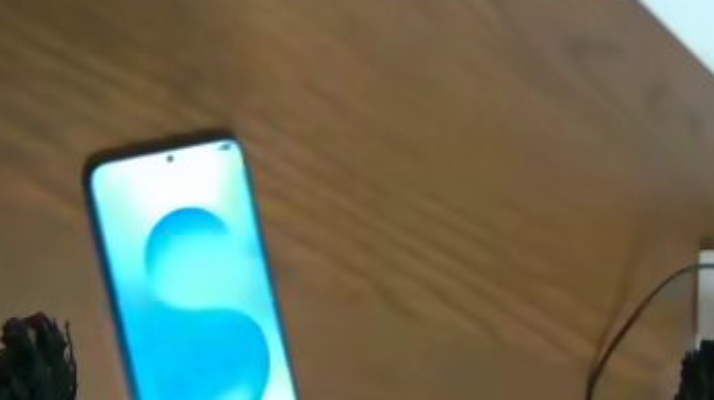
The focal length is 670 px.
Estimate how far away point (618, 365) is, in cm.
53.7
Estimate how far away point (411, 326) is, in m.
0.393
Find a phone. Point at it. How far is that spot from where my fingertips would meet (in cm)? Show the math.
Where the fingertips would meet: at (368, 382), depth ≈ 9.5 cm
Phone: at (174, 215), depth ≈ 29.5 cm
Forward = object depth − fingertip depth = 29.5 − 9.5 = 20.0 cm
Right of the fingertips ≈ -8.7 cm
Down from the fingertips ≈ -0.3 cm
Total distance = √(forward² + right² + down²) = √(20.0² + (-8.7)² + (-0.3)²) = 21.8 cm
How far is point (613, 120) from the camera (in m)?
0.583
